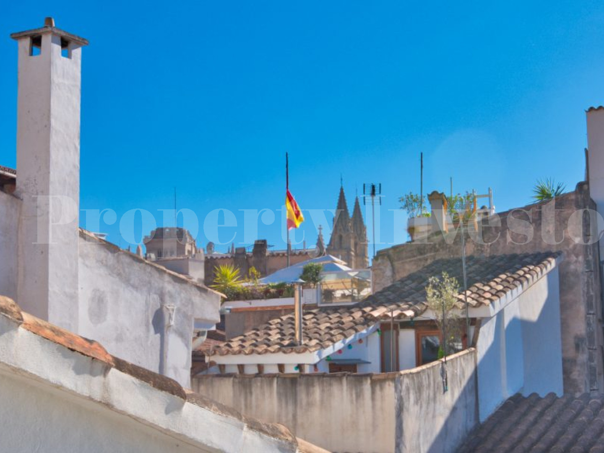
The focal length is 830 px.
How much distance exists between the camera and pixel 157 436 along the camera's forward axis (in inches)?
154

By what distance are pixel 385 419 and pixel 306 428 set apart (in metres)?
1.22

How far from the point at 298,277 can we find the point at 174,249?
31.6m

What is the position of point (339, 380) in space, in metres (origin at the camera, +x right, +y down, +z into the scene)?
(0.51, 2.07, 11.20)

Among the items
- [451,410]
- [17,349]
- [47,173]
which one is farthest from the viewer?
[451,410]

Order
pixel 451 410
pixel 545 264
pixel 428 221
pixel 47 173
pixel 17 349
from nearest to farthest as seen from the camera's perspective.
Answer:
pixel 17 349 → pixel 47 173 → pixel 451 410 → pixel 545 264 → pixel 428 221

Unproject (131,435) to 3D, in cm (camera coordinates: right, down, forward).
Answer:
(-78, 95, 384)

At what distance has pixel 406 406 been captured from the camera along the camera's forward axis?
35.9 feet

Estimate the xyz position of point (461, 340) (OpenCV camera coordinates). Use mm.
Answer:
(2663, 1908, 13823)

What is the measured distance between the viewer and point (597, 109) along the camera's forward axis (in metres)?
21.5

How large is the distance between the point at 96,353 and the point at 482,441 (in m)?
10.1

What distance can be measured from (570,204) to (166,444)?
17267 mm

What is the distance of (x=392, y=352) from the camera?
13933mm

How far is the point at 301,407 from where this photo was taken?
11440 mm

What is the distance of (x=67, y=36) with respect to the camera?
1039 centimetres

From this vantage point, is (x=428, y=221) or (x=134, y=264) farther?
(x=428, y=221)

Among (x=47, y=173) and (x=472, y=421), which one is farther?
(x=472, y=421)

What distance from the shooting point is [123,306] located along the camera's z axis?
1145 cm

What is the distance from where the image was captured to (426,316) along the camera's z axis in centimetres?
1385

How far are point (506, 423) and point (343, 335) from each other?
2953 millimetres

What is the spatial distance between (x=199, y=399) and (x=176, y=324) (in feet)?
28.4

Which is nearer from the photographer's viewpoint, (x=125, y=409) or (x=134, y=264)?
(x=125, y=409)

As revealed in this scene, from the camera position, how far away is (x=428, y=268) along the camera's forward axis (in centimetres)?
1785
